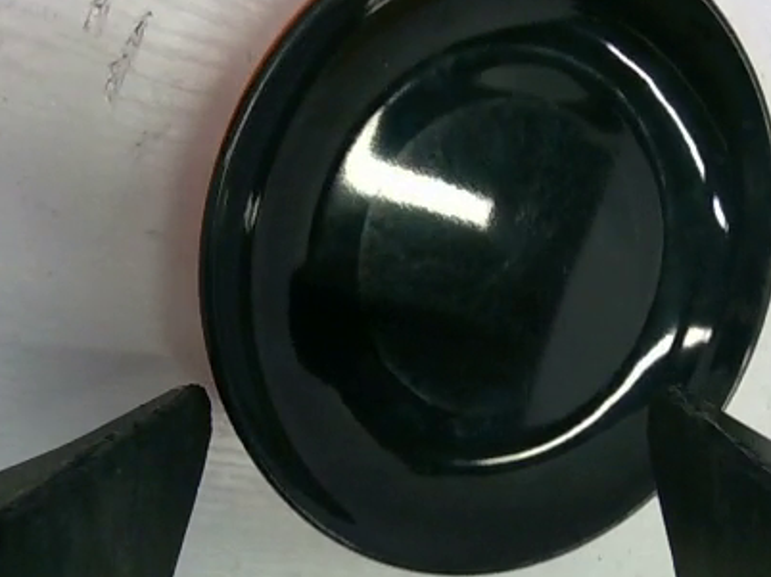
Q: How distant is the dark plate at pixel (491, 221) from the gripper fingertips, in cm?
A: 5.9 cm
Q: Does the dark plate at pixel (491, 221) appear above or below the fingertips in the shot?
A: above
